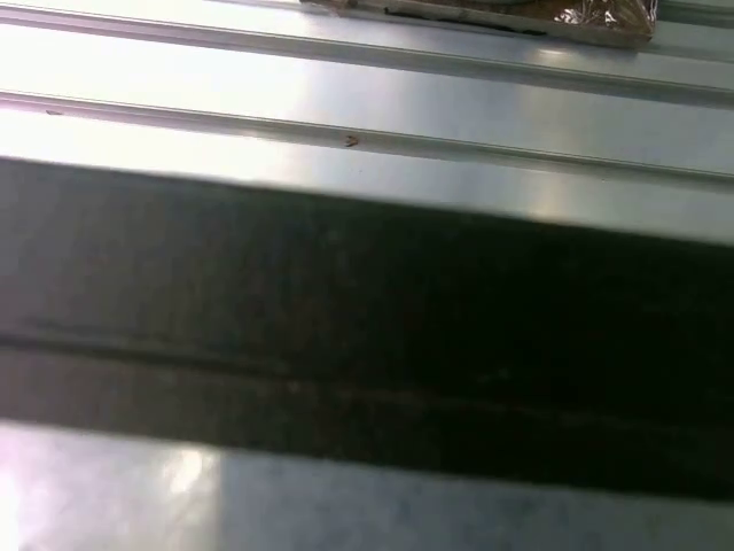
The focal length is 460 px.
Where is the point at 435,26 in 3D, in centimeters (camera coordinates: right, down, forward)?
(3.2, -11.5, 20.5)

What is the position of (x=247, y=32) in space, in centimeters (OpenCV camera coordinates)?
(-5.3, -11.2, 20.4)

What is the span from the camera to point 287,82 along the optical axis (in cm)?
20.3

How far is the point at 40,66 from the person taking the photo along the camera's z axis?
20.0 centimetres

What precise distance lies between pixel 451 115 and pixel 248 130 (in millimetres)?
91

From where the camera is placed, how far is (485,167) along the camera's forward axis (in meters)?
0.20

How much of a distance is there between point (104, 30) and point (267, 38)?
0.242 feet

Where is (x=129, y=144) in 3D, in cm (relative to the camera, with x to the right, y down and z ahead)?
(-10.4, -6.0, 19.9)

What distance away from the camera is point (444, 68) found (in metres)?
0.21

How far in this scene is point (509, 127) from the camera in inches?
8.00

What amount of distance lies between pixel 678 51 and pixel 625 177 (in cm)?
6.5

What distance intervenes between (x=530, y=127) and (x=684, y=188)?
0.244 ft

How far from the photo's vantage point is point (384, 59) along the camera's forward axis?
20.6cm

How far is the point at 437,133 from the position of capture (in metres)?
0.20

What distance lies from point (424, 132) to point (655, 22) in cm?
11.1

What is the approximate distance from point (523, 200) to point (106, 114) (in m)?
0.19

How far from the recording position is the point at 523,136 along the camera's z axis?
0.20 meters

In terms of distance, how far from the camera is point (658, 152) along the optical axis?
0.665ft
